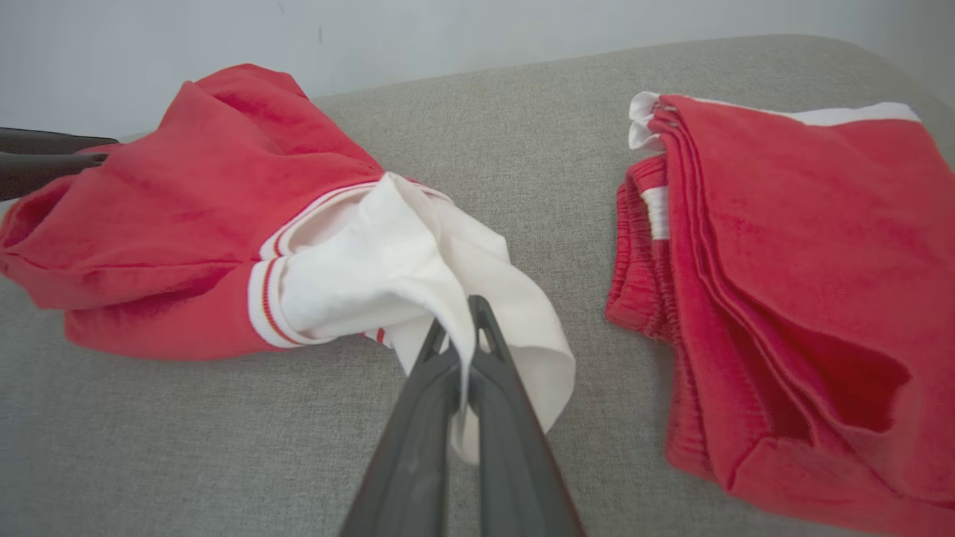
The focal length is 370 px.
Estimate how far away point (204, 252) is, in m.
0.140
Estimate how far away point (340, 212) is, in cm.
13.1
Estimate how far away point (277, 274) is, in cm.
11.6
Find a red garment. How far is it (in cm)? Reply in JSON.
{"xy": [140, 263], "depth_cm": 13.8}
